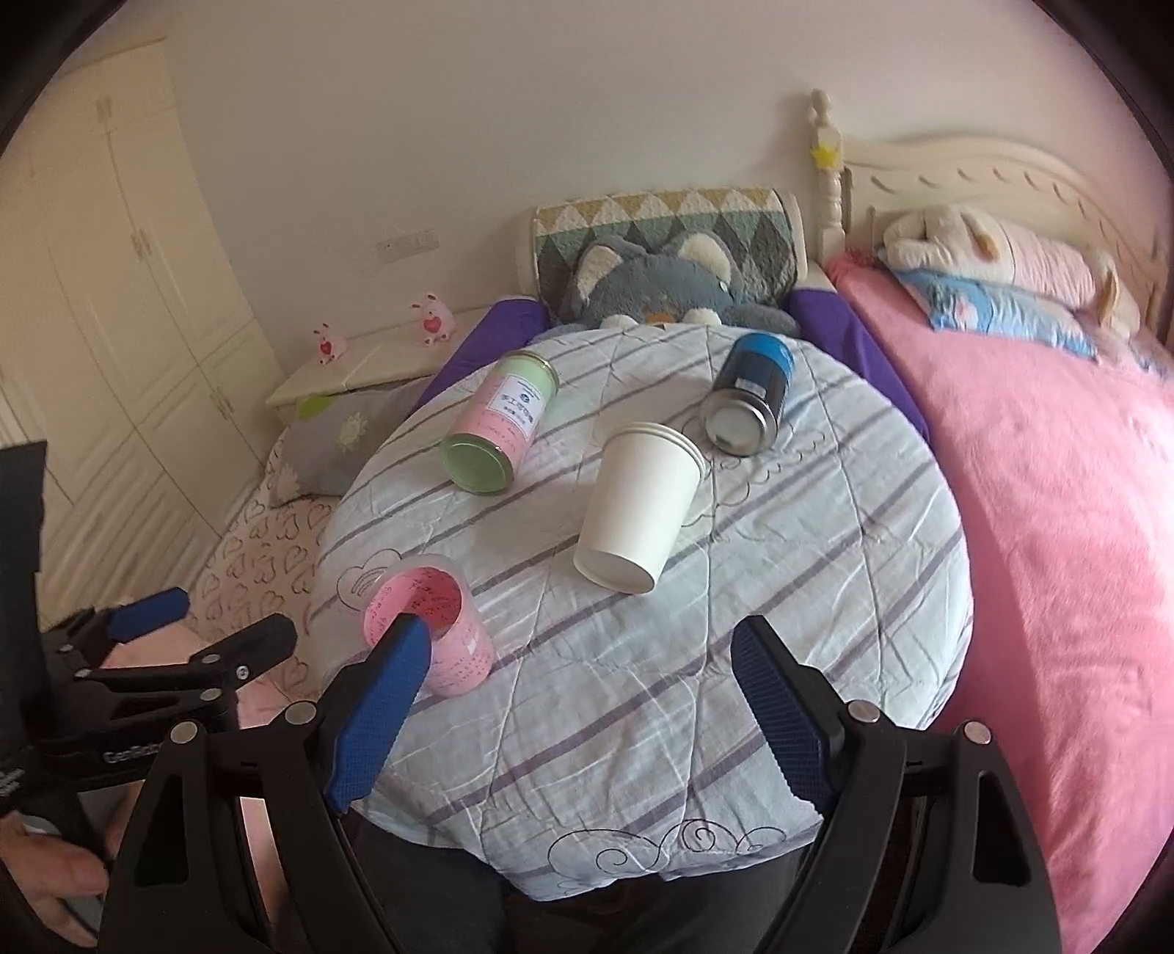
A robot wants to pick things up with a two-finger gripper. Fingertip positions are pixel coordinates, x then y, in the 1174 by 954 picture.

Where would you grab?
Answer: [[580, 506], [701, 519]]

